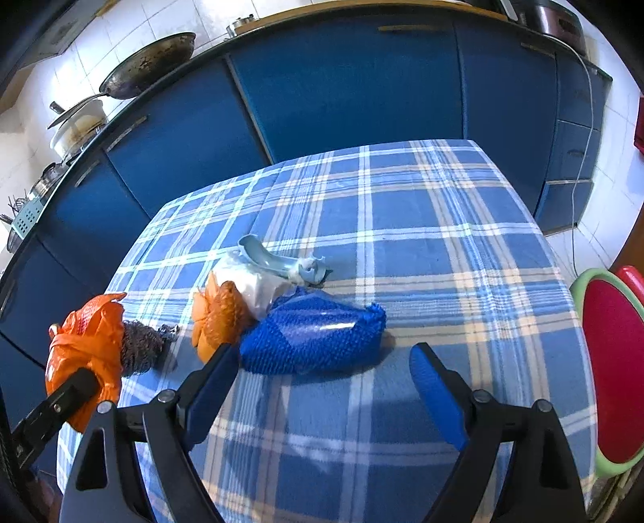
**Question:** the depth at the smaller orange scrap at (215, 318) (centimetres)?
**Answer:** About 13 cm

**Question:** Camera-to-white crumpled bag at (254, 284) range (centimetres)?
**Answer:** About 14 cm

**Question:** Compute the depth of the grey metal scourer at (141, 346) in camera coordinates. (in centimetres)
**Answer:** About 14 cm

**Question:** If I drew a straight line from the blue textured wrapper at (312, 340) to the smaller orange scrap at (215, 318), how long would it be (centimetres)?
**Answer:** About 6 cm

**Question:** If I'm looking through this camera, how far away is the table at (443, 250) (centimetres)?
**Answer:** About 16 cm

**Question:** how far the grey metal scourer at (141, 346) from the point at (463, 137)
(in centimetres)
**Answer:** About 69 cm

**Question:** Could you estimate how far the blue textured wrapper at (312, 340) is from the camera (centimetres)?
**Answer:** About 11 cm

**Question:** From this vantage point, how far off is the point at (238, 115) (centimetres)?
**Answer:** About 40 cm

